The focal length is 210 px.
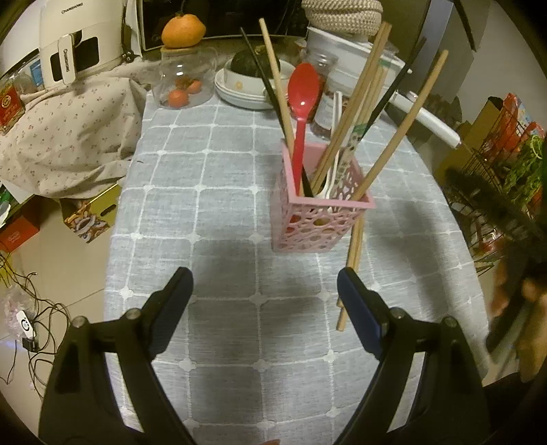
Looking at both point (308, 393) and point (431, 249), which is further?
point (431, 249)

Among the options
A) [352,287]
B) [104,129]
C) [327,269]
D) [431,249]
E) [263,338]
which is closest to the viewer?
[352,287]

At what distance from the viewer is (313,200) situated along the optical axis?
0.15 m

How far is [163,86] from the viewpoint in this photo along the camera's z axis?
31.9 cm

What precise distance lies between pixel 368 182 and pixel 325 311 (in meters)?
0.14

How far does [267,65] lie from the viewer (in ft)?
1.06

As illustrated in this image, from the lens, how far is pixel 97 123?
0.33 m

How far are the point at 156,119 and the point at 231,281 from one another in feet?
1.07

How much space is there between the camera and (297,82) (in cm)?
14.6

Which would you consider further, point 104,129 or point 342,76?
point 104,129

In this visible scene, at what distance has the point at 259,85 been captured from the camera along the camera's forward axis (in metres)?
0.32

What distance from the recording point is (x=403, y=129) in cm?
11.9

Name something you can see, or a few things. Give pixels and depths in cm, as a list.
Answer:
- red spoon (303, 99): 15.3 cm

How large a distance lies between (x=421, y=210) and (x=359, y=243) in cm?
17.8

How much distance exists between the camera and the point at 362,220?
0.27 metres

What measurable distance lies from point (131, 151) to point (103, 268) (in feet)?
1.12

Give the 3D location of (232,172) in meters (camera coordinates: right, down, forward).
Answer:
(-0.044, -0.059, 0.283)

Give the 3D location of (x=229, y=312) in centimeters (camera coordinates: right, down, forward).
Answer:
(-3.4, 9.5, 19.0)
